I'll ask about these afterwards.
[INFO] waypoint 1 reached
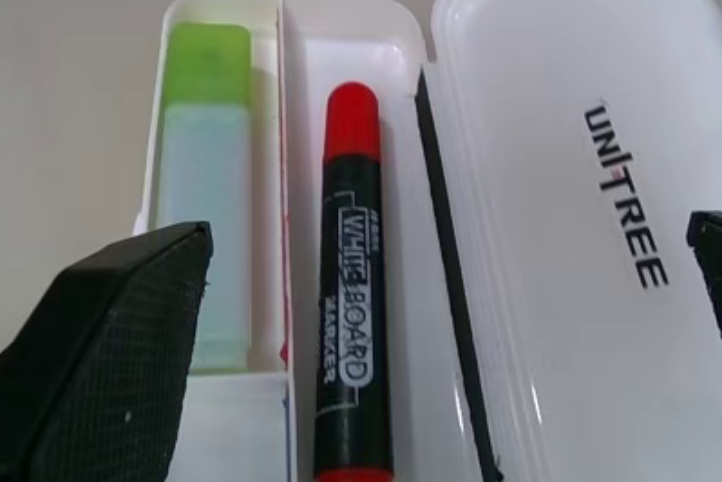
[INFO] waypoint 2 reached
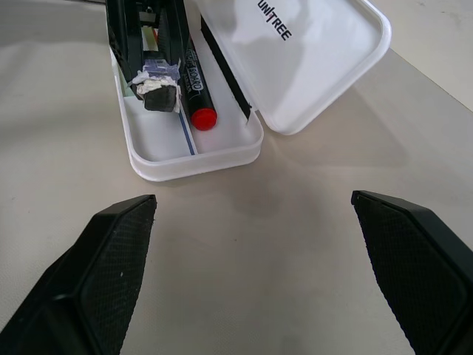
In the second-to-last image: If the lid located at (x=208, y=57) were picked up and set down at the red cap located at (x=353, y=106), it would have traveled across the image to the right.
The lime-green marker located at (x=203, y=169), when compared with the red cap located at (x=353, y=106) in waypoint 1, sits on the left.
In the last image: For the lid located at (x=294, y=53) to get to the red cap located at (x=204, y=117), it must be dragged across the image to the left.
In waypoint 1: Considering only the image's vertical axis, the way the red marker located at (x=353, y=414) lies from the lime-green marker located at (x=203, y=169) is down.
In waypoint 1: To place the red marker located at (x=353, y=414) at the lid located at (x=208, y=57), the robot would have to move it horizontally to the left in the image.
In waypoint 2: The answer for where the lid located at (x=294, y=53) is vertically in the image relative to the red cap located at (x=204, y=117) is up.
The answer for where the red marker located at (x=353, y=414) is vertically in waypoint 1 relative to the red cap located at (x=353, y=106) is down.
